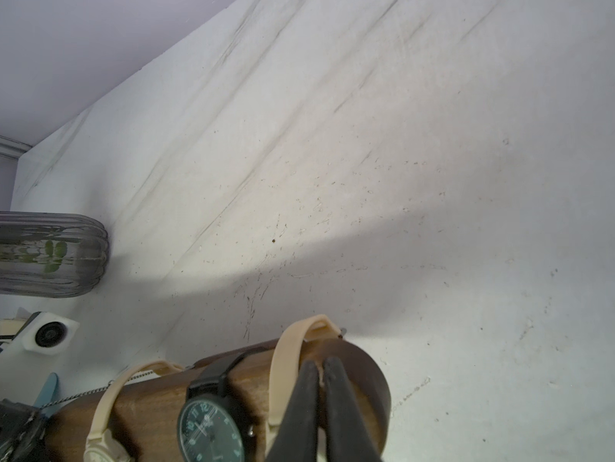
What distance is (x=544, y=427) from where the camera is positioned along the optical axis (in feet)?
0.444

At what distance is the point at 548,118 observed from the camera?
6.00 inches

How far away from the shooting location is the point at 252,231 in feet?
0.819

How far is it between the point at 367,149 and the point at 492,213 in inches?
3.86

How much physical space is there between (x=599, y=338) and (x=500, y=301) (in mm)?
45

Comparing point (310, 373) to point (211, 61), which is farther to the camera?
point (211, 61)

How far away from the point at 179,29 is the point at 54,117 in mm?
362

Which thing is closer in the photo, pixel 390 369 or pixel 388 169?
pixel 390 369

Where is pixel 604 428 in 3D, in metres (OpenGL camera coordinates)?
(0.149, -0.092, -0.125)

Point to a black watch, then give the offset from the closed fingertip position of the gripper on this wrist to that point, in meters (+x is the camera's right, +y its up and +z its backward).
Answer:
(210, 430), offset (-0.048, -0.035, -0.025)

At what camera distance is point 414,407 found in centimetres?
16.6

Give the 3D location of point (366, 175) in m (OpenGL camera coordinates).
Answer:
(0.048, 0.041, -0.204)

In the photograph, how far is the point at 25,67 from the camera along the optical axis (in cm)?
41.9

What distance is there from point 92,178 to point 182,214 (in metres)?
0.233

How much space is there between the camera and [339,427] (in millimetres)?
65

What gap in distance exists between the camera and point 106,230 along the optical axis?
0.373 metres

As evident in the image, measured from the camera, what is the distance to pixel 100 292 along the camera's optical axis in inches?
14.04
